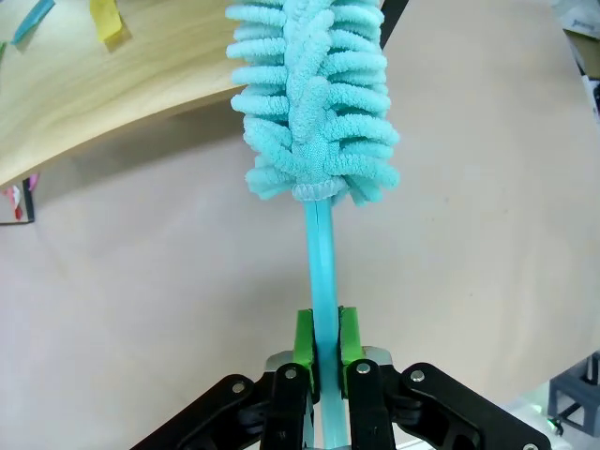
Could you estimate how far the point at (432, 111) is from the camera? Answer: about 0.350 m
I need to know which is nearer the camera, the point at (378, 133) or the point at (230, 286). Answer: the point at (378, 133)
Which one is deeper in the image, the teal chenille duster at (314, 94) or the point at (170, 298)? Answer: the point at (170, 298)
